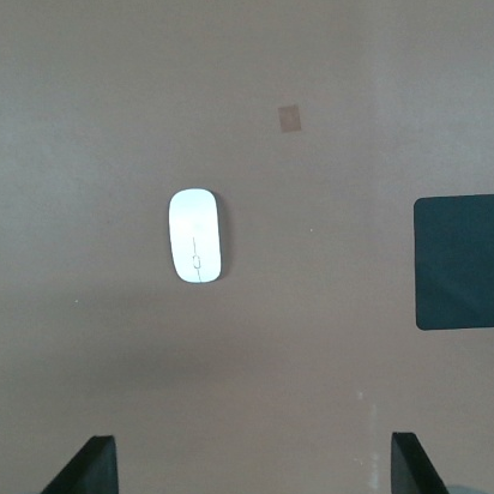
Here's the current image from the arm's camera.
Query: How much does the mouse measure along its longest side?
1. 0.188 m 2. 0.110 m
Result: 2
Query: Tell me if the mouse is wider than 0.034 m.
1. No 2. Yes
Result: 2
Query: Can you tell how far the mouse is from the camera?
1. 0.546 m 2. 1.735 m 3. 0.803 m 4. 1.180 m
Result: 1
